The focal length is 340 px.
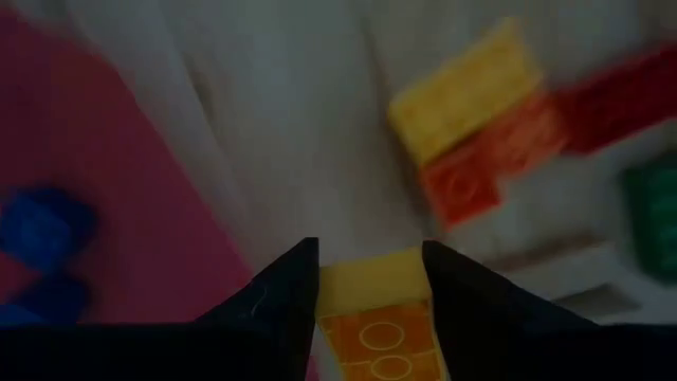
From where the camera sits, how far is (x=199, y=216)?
191mm

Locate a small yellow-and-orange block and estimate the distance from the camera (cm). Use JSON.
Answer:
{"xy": [372, 285], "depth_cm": 9.5}

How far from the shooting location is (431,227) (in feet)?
0.63

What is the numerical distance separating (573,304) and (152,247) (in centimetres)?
23.6

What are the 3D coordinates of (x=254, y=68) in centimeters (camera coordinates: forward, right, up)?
(17.3, -4.4, 6.3)

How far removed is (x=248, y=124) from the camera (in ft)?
0.59

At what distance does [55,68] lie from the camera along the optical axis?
0.17 meters

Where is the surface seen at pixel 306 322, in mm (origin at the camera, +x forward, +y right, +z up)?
(84, -9, -32)

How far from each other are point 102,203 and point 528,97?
22.6 centimetres

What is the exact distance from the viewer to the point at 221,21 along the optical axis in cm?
16.8

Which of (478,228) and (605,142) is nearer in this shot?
(605,142)

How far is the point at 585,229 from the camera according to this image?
0.19 metres

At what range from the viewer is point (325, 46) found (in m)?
0.17

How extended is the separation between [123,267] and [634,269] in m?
0.29

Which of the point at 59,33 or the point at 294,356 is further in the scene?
the point at 59,33

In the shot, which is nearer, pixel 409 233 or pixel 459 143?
pixel 459 143

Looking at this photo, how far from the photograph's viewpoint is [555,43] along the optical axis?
16.9 centimetres

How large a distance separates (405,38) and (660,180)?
0.14 meters
